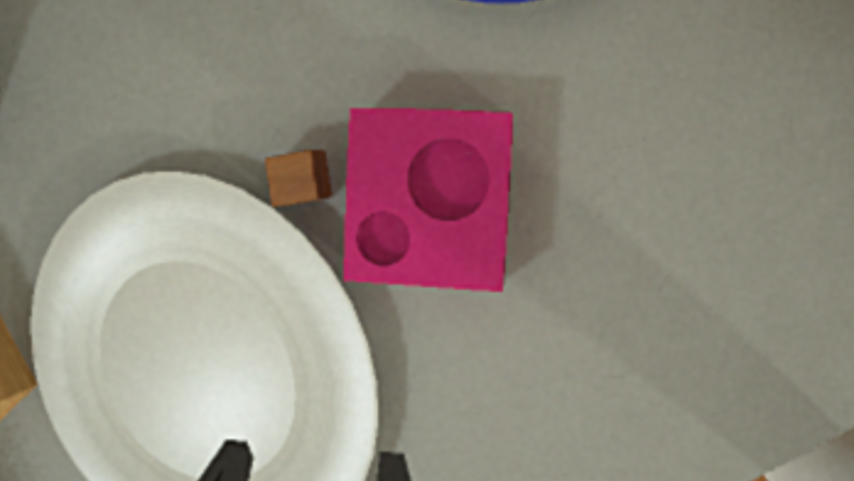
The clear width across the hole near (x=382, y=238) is 3 centimeters.
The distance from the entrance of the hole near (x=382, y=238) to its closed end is 1 centimeter.
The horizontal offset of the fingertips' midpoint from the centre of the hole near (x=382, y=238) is 4 centimeters.
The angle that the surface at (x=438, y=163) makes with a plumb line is 89 degrees.
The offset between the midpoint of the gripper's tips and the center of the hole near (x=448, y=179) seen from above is 5 centimeters.
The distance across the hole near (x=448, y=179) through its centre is 4 centimeters.
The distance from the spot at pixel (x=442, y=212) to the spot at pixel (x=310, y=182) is 7 centimeters.
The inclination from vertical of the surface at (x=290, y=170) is 90 degrees.
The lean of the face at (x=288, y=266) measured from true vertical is 74 degrees.
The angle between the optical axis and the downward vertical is 11 degrees.
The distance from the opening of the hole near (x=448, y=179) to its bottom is 1 centimeter.
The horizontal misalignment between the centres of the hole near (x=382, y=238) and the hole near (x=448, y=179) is 4 centimeters.
